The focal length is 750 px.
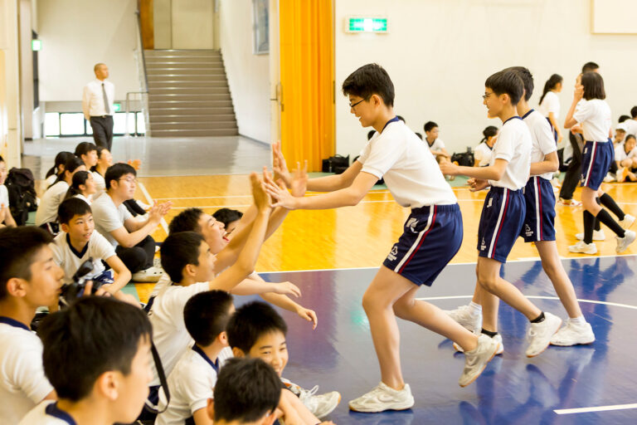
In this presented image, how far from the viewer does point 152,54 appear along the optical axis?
2169cm

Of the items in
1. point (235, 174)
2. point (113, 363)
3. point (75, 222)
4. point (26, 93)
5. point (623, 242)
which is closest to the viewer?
point (113, 363)

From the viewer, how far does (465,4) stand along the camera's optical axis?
12.6 meters

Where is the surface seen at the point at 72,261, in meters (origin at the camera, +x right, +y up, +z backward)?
(-1.40, -0.28, -4.28)

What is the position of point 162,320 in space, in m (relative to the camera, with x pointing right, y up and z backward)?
(-0.60, -0.42, -2.89)

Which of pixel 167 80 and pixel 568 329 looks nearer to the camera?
pixel 568 329

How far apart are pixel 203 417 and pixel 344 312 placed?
8.11 feet

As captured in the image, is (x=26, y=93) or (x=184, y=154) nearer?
(x=184, y=154)

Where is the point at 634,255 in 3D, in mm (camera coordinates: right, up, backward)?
(2756, -372, -6551)

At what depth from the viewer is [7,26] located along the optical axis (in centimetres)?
1152

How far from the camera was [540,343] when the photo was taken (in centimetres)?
404

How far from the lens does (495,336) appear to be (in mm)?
4082

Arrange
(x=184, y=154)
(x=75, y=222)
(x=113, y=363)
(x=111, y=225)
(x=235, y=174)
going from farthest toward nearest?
1. (x=184, y=154)
2. (x=235, y=174)
3. (x=111, y=225)
4. (x=75, y=222)
5. (x=113, y=363)

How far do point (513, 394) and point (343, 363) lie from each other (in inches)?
35.6

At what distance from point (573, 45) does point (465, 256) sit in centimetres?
769

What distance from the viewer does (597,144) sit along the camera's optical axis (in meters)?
6.46

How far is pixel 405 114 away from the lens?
12695 mm

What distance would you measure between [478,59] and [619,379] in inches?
383

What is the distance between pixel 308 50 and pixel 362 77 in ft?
30.2

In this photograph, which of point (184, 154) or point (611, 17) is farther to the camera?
point (184, 154)

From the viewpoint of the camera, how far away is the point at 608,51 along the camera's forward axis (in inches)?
512

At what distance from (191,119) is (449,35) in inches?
361

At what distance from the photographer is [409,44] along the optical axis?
12.6 m
